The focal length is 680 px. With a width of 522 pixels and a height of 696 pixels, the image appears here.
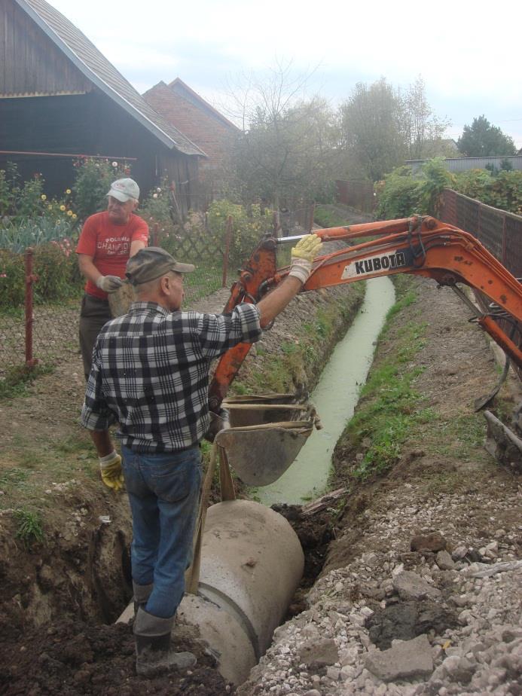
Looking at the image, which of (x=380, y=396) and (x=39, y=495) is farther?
(x=380, y=396)

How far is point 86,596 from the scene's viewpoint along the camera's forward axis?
448cm

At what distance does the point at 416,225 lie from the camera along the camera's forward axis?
510 cm

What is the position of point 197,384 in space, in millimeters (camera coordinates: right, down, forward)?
(-296, 171, 3182)

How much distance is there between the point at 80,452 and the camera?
5605 millimetres

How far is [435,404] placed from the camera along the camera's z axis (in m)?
7.73

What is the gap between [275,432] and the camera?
429cm

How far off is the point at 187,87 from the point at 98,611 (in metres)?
40.6

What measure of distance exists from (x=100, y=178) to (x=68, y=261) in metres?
4.52

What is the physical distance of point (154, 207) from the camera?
16234mm

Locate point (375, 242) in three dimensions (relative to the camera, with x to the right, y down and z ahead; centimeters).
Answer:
(84, -78, 500)

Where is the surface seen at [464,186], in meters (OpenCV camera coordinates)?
(5.43, -4.32, 18.16)

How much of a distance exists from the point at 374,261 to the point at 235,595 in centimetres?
254

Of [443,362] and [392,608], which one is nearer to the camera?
[392,608]

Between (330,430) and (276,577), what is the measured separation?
15.2ft

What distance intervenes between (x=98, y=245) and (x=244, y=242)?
35.2 ft

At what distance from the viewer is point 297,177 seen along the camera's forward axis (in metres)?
24.3

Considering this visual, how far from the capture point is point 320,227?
3086 cm

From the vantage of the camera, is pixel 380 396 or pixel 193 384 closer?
pixel 193 384

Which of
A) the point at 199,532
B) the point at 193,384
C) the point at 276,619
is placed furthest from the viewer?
the point at 276,619

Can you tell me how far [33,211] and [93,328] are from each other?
288 inches

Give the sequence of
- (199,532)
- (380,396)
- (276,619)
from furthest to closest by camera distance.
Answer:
(380,396), (276,619), (199,532)

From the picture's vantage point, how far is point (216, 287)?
1338 centimetres
